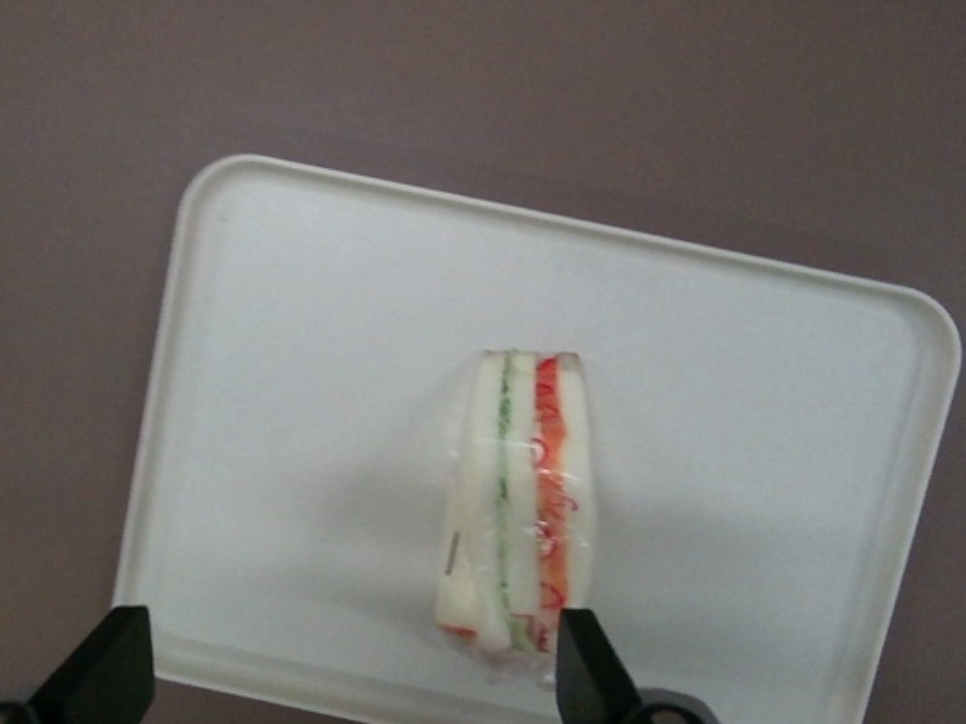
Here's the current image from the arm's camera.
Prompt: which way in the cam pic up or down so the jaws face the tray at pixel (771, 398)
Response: Up.

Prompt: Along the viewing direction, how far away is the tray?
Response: Roughly 0.339m.

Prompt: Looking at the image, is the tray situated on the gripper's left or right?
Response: Right.

